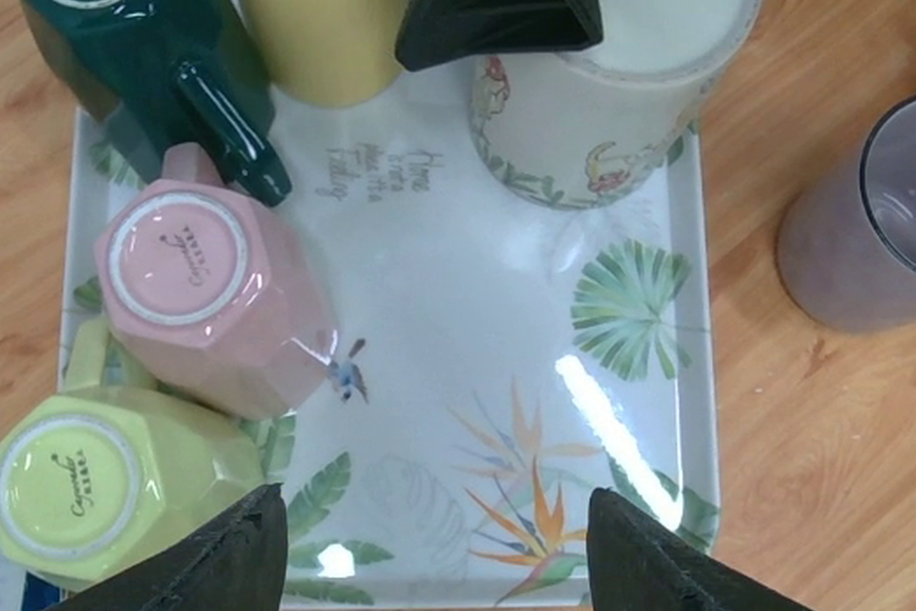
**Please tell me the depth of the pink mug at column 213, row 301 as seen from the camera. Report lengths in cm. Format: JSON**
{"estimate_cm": 25.9}

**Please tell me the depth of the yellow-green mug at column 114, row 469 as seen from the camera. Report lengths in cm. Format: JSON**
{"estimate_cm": 25.0}

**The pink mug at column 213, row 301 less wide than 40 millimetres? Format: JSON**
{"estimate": false}

